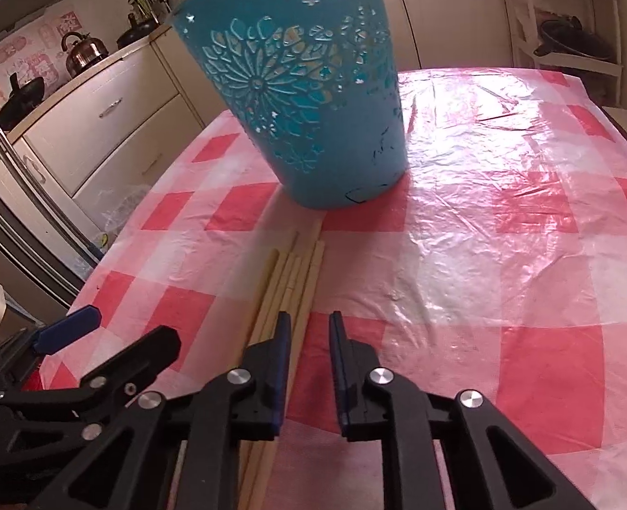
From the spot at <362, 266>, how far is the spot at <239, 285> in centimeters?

Roughly 7.9 cm

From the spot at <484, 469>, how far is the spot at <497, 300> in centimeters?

Roughly 9.1 cm

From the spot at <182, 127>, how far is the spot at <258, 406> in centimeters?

Roughly 149.7 cm

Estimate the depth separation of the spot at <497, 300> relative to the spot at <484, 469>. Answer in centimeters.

Roughly 7.2 cm

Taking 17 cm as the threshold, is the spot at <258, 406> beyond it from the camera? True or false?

False

